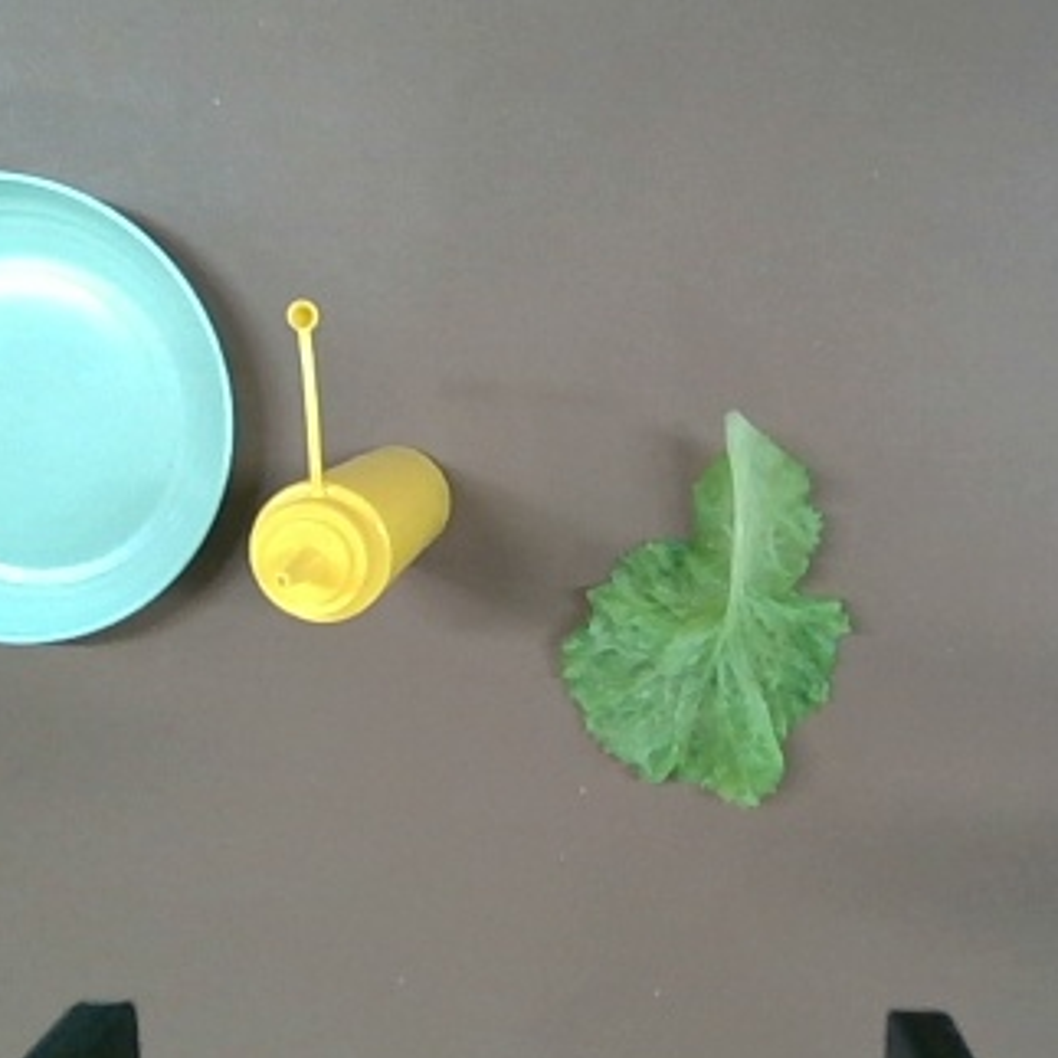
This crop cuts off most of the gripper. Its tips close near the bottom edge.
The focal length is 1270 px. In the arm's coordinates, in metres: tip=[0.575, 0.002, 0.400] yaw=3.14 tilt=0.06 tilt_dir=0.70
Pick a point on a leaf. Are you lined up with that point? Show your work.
Leaf: pixel (699, 656)
Where the gripper would land: (613, 575)
Gap right in the picture: about 0.037 m
Gap up in the picture: about -0.033 m
Picture right, in the arm's axes = (cos(yaw), sin(yaw)) = (cos(3.14), sin(3.14)) = (-1.000, 0.002)
Picture up, in the arm's axes = (-sin(yaw), cos(yaw)) = (-0.002, -1.000)
Move = gap right * picture right + gap up * picture up = 0.037 * (-1.000, 0.002) + (-0.033) * (-0.002, -1.000) = (-0.037, 0.033) m
Target = tip + move = (0.575, 0.002) + (-0.037, 0.033) = (0.538, 0.035) m
Length of the move = sqrt((-0.037)^2 + 0.033^2) = 0.050 m
Lined up (within 0.02 m)? 0.050 >= 0.02, so no
